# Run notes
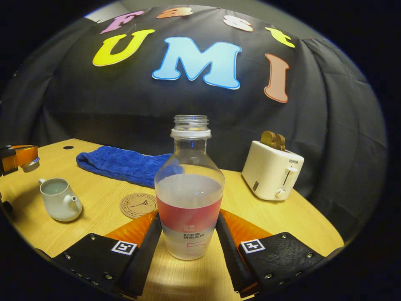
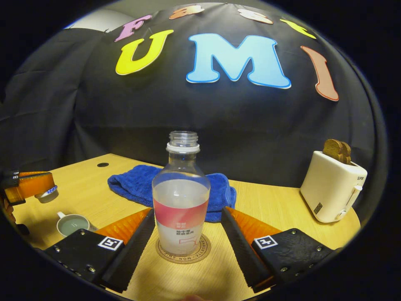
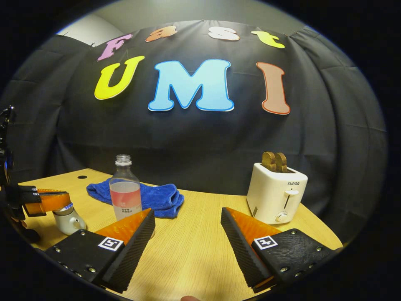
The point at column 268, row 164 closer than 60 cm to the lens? yes
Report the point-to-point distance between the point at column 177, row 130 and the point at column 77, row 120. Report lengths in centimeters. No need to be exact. 66
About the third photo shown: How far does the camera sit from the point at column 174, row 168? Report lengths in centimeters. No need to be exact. 51
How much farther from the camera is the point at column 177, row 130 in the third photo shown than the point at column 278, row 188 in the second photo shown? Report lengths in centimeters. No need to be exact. 11
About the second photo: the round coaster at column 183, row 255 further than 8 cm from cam yes
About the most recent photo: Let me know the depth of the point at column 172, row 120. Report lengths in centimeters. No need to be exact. 49
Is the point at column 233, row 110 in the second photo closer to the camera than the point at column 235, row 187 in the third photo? yes
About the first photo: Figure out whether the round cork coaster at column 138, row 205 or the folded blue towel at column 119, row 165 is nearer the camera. round cork coaster
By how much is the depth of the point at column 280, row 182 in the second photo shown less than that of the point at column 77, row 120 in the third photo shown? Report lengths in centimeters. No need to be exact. 14
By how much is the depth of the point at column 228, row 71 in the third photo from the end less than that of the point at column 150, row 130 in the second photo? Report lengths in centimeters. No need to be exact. 8
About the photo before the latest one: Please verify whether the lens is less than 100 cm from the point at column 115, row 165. yes
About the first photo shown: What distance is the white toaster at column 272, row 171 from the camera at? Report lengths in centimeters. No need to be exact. 27
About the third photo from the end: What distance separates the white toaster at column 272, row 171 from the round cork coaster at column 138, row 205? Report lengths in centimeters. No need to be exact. 29
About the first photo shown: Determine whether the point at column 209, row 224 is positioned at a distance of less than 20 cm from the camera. yes
